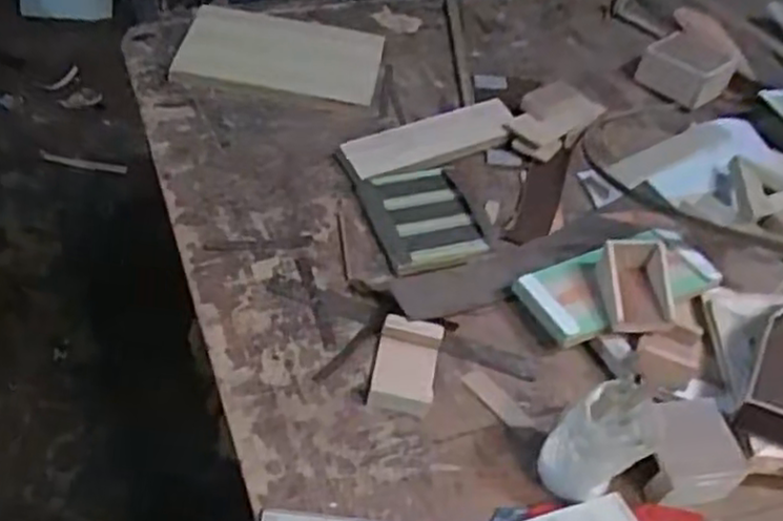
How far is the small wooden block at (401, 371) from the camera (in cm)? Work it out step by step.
Endpoints: (418, 321), (398, 412)
True size ≈ 8.0 cm
Size in pixels = √((418 - 398)² + (412 - 321)²) = 93 px
Focal length ≈ 740 px
Distance = focal length × true size / size in pixels = 740 × 8.0 / 93 = 63.7 cm
